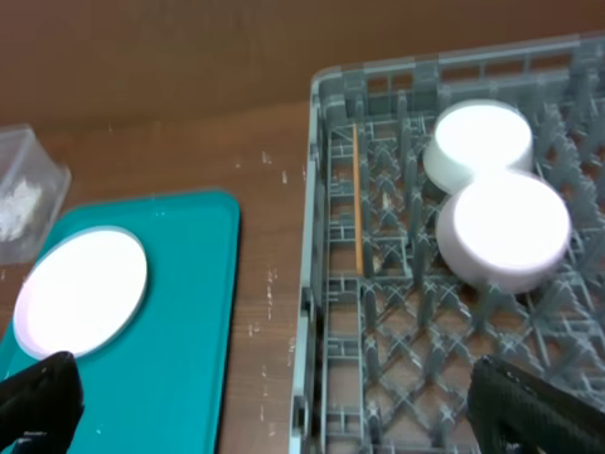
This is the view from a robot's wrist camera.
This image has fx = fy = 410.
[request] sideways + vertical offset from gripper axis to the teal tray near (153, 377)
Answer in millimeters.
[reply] left 138, then down 278
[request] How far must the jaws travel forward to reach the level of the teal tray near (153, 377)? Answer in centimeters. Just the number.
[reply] 27.5
